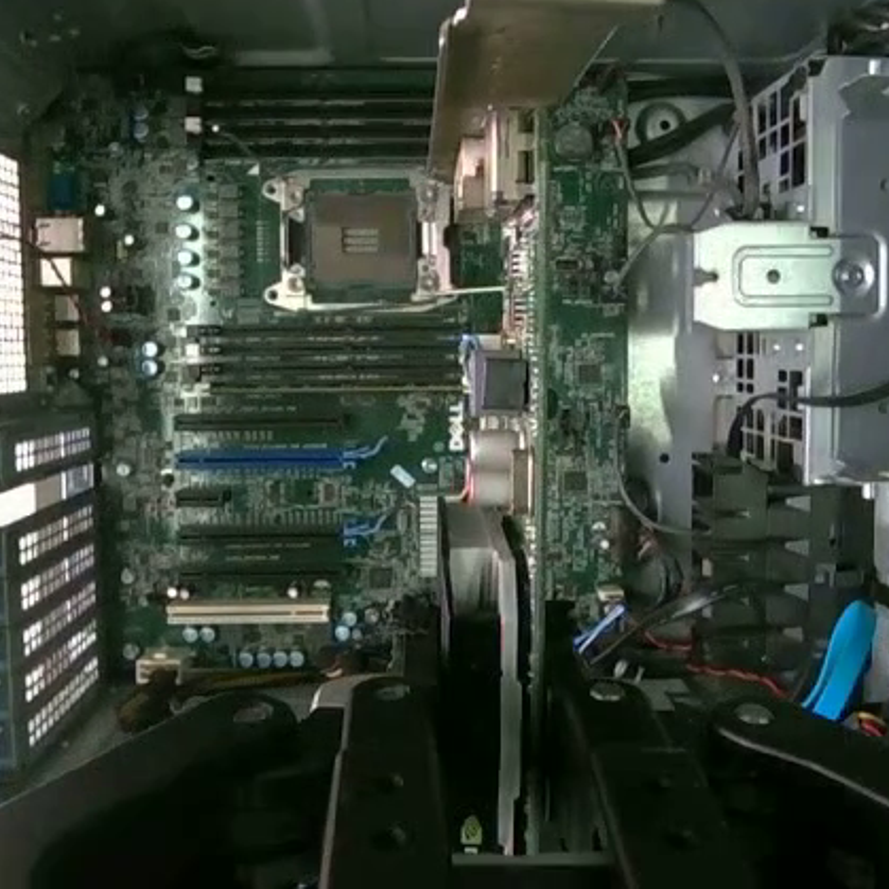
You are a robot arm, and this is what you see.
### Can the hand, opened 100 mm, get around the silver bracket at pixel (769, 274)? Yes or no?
Yes

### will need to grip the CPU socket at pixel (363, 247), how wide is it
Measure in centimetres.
8.5

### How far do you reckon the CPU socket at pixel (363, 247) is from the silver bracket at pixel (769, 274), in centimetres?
20.2

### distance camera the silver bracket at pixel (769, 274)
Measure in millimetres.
372

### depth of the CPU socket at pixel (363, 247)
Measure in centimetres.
44.4

